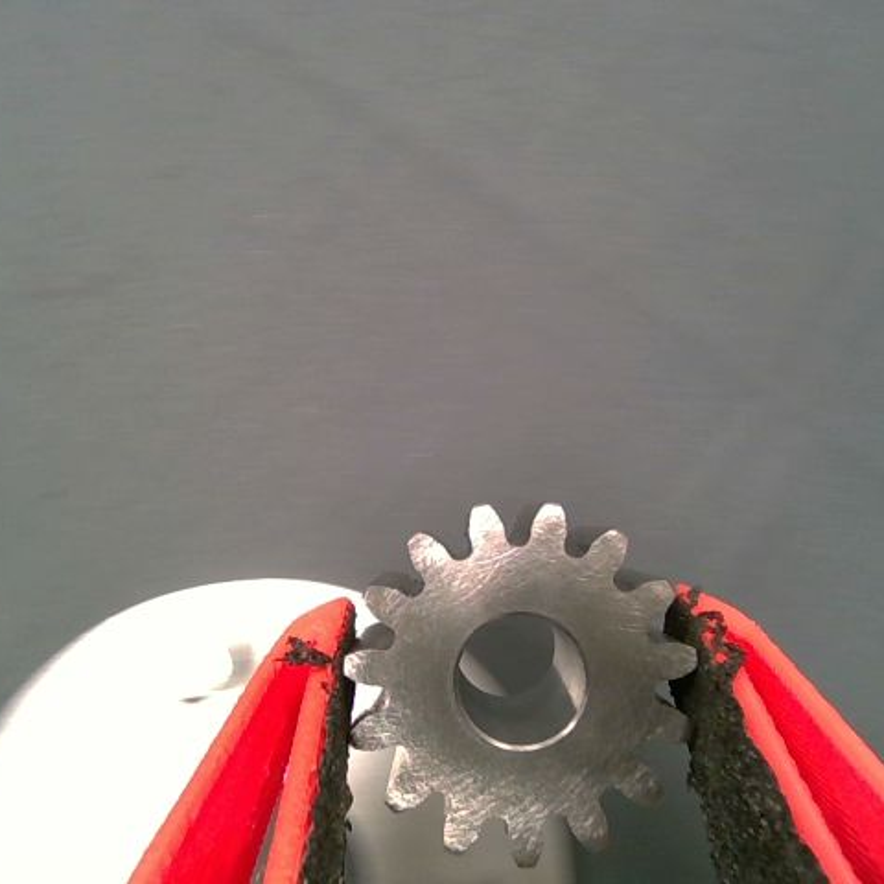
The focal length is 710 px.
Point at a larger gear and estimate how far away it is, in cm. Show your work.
Position in the image: (514, 781)
Edge pixels: (364, 650), (680, 713)
Apparent size = √((680 − 364)² + (713 − 650)²) = 322 px
True size ≈ 3.6 cm
Distance from the camera = focal length × true size ÷ apparent size = 710 × 3.6 ÷ 322 = 7.9 cm
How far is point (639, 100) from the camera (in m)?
0.19
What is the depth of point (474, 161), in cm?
18.8
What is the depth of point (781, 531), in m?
0.18
